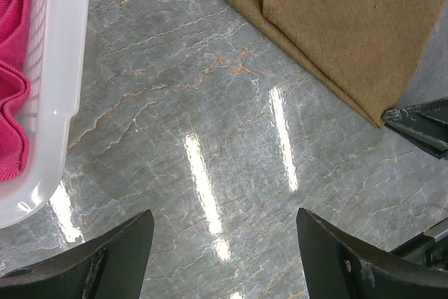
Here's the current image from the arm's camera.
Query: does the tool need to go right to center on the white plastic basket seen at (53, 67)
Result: No.
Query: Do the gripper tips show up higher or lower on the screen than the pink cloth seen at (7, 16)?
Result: Lower.
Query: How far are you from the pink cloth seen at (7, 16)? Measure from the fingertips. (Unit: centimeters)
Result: 18.9 cm.
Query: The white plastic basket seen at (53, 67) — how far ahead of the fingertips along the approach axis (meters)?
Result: 0.052 m.
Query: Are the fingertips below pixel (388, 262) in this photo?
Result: No.
